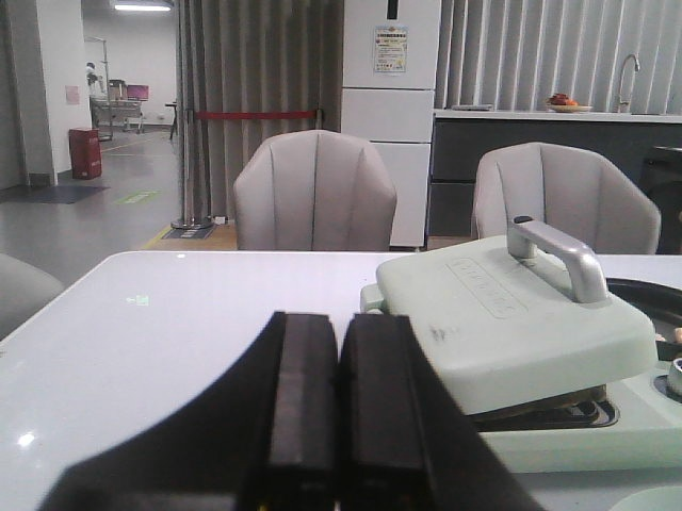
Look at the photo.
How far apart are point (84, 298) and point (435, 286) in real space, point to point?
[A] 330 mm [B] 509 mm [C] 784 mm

[B]

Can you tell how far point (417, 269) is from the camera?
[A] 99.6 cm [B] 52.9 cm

[B]

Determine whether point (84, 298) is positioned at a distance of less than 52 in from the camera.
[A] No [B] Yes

[B]

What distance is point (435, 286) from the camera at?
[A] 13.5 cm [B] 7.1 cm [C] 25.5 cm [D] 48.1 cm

[D]

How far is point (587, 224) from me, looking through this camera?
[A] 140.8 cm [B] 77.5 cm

[A]

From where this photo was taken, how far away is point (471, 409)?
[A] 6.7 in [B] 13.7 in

[B]

